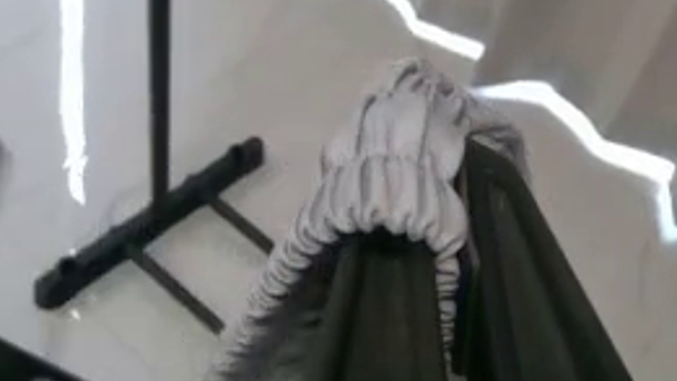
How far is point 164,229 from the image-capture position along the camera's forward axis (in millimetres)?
1232

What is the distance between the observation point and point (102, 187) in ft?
4.158

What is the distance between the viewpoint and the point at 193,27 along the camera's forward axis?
152.5 cm

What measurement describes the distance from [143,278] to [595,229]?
0.730 metres

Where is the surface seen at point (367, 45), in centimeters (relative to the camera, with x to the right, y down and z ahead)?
(5.2, -27.1, 157.3)

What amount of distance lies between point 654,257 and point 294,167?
610 mm

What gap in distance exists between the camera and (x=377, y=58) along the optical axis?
153.2 centimetres

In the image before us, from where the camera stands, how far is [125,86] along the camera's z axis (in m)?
1.408

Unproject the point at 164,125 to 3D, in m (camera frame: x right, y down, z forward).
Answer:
(-0.223, -0.083, 1.087)

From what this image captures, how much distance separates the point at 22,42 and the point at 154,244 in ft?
1.548

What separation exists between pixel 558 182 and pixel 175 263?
26.08 inches

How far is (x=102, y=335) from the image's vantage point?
3.664 feet

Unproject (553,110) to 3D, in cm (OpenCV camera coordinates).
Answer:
(39.5, -14.8, 154.3)

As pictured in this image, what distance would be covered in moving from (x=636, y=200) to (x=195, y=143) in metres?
0.755

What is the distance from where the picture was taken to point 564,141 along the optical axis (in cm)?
150.4

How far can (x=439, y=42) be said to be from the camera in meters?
1.604

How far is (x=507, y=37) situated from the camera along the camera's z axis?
1.492 metres
